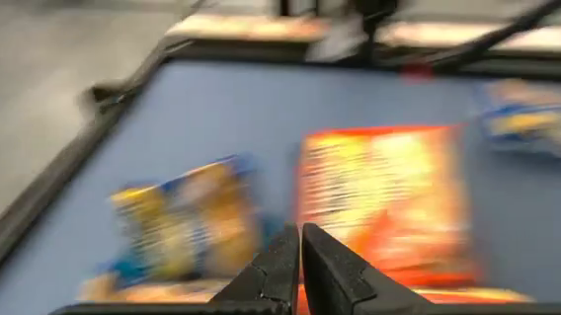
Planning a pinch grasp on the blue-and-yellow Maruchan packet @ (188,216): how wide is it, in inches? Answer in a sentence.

The estimated width of the blue-and-yellow Maruchan packet @ (188,216) is 4.3 inches.

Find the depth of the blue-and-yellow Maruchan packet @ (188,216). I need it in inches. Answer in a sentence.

The camera sees the blue-and-yellow Maruchan packet @ (188,216) at a depth of 10.3 inches.

